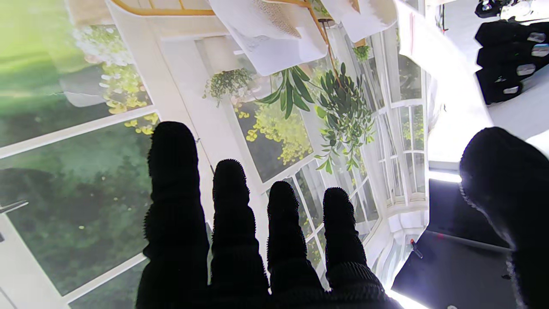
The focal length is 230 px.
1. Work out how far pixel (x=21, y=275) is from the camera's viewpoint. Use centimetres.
29.9
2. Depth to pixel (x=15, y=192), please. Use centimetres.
29.4
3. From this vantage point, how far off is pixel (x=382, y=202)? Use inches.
33.0
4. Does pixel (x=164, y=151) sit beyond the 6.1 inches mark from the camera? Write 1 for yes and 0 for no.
0
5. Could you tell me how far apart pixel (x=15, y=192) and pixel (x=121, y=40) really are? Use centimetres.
25.3
